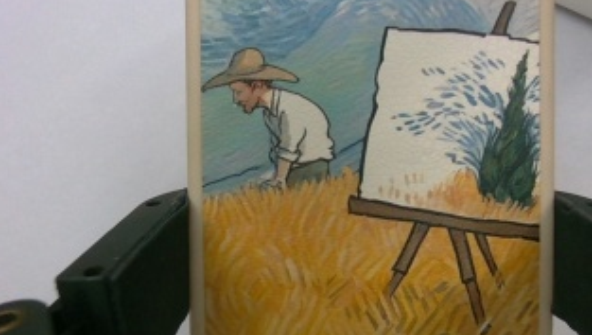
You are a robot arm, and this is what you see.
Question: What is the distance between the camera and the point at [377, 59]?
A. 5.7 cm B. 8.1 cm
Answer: B

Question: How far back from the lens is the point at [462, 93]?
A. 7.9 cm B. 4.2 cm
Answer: A

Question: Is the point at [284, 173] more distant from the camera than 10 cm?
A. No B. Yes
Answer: A

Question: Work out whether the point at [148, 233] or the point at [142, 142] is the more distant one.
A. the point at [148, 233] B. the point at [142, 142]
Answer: B

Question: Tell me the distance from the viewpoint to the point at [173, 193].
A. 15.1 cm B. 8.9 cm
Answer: B

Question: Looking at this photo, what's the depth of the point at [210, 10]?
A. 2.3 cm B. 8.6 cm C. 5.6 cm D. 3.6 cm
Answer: B

